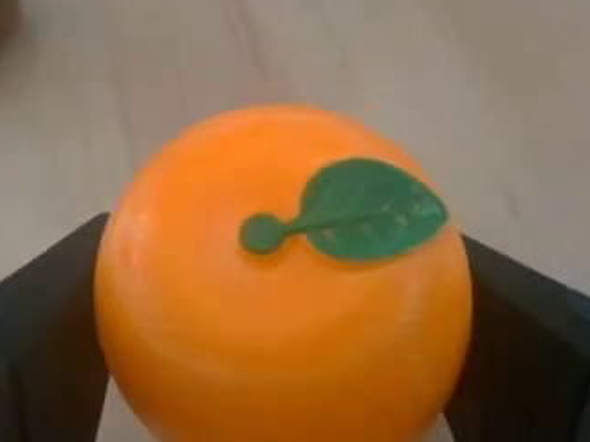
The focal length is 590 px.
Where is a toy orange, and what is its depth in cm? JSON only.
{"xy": [285, 305], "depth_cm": 6.6}
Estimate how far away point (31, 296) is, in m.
0.070
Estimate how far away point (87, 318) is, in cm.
7.9
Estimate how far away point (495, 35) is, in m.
0.158
